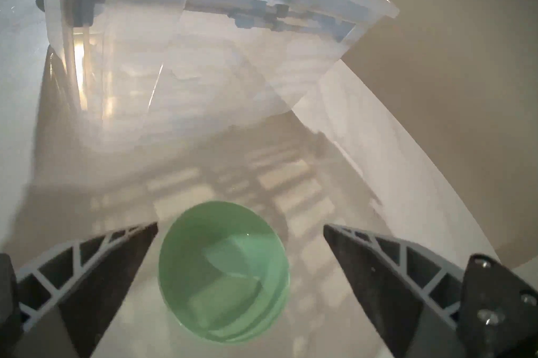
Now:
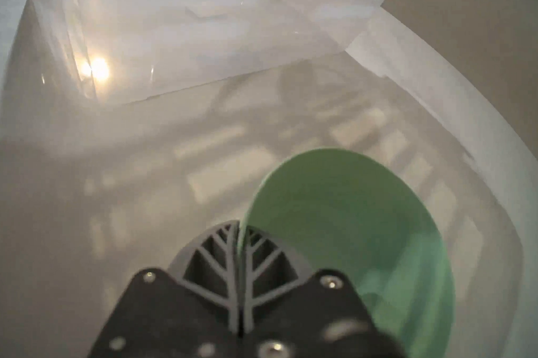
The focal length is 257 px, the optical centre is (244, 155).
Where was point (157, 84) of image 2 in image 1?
[142, 140]
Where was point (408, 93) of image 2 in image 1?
[336, 147]
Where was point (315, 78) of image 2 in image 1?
[259, 134]
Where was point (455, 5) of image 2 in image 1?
[413, 63]
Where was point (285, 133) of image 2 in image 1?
[225, 176]
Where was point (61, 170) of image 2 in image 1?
[77, 192]
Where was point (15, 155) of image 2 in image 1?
[47, 179]
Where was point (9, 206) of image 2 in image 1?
[44, 212]
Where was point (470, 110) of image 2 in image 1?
[396, 161]
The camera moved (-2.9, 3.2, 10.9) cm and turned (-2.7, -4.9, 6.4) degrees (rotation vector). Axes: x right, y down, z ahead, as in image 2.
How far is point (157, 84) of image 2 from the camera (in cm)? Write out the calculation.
Same point in image 1: (142, 140)
Lens distortion: small
Corrected for the turn = (142, 140) rotated by (2.7, 4.9, -6.4) degrees = (165, 138)
Disparity in y = 138 − 84 = 54 px
Pixels from centre = 138 − 155 = -17 px
Depth = (focal length × move down − pixels from centre × move ahead) ÷ disparity = (257 × 3.2 − (-17) × 10.9) ÷ 54 = (822.4 − (-185.3)) ÷ 54 = 1007.7 ÷ 54 = 18.7 cm
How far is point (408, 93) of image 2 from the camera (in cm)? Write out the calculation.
Same point in image 1: (336, 147)
Lens distortion: too large to triangulate
Depth ≈ 35.2 cm
